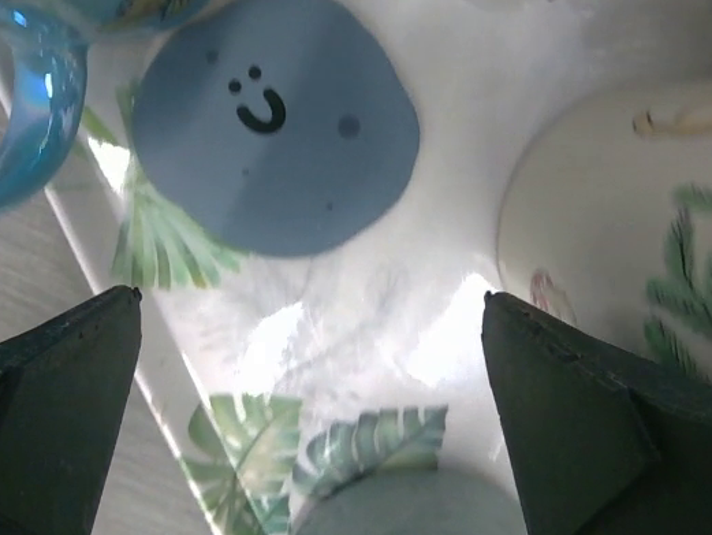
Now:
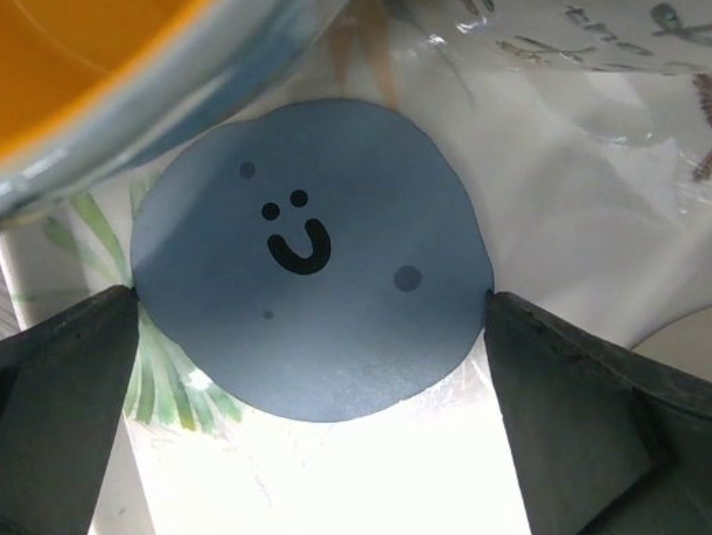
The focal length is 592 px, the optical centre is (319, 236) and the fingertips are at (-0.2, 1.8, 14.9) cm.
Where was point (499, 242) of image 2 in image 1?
[411, 82]
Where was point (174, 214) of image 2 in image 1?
[158, 105]
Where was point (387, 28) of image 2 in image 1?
out of view
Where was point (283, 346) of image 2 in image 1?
[262, 197]
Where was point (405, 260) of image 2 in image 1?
[344, 112]
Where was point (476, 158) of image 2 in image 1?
[379, 16]
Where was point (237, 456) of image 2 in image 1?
[244, 305]
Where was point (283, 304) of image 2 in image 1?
[256, 162]
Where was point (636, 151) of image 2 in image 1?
out of view
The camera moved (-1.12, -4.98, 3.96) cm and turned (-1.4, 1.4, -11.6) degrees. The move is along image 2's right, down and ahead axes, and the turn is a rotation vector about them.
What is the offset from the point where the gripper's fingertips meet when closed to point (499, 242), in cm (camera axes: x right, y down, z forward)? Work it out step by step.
In image 1: (411, 82)
Lens distortion: small
Corrected for the turn = (411, 82) rotated by (1.4, -1.4, 11.6) degrees = (427, 88)
Disparity in y = 88 - 242 = -154 px
Pixels from centre = 88 - 236 = -148 px
Depth = (focal length * move down - pixels from centre * move ahead) / disparity = (592 * (-4.98) - (-148) * 3.96) / (-154) = (-2948.16 - (-586.08)) / (-154) = -2362.08 / (-154) = 15.3 cm
Right of the camera = (x - centre x) * depth / focal length = (499 - 319) * 15.3 / 592 = 4.7 cm
Down from the camera = (y - centre y) * depth / focal length = (242 - 236) * 15.3 / 592 = 0.2 cm
Offset = (right, down, depth) - fingertips = (4.7, 0.2, 15.3) - (-0.2, 1.8, 14.9) = (4.9, -1.6, 0.4) cm
If I closed now, would that point be between the fingertips? maybe
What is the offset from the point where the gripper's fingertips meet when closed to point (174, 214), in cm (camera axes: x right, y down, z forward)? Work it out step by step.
In image 1: (158, 105)
Lens distortion: small
Corrected for the turn = (158, 105) rotated by (1.4, -1.4, 11.6) degrees = (173, 57)
Disparity in y = 57 - 214 = -157 px
Pixels from centre = 57 - 236 = -179 px
Depth = (focal length * move down - pixels from centre * move ahead) / disparity = (592 * (-4.98) - (-179) * 3.96) / (-157) = (-2948.16 - (-708.84)) / (-157) = -2239.32 / (-157) = 14.3 cm
Right of the camera = (x - centre x) * depth / focal length = (174 - 319) * 14.3 / 592 = -3.5 cm
Down from the camera = (y - centre y) * depth / focal length = (214 - 236) * 14.3 / 592 = -0.5 cm
Offset = (right, down, depth) - fingertips = (-3.5, -0.5, 14.3) - (-0.2, 1.8, 14.9) = (-3.3, -2.3, -0.6) cm
If I closed now, would that point be between the fingertips? no
